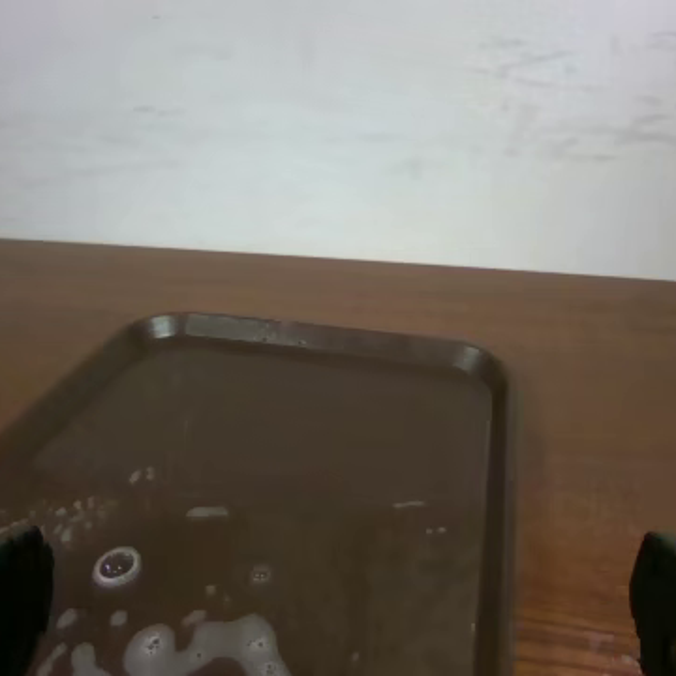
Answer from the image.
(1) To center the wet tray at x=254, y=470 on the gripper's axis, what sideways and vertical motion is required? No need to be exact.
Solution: Move the gripper 0.05 m left and 0.15 m down.
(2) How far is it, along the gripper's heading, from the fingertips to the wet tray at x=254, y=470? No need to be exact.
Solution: The wet tray at x=254, y=470 is 0.22 m ahead.
